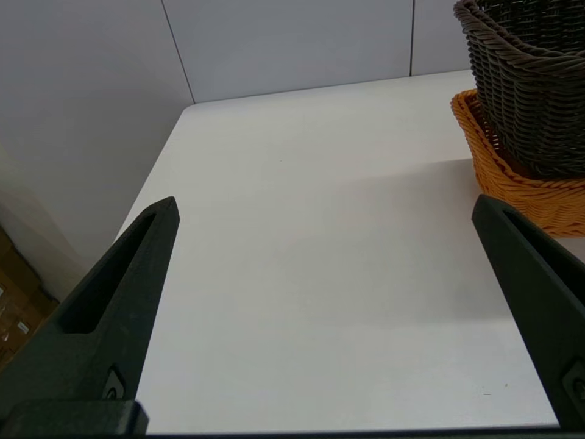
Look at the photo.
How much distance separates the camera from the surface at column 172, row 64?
~27.9 in
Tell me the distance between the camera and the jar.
not in the image
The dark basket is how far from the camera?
~10.3 in
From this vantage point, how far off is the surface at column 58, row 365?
~2.6 in
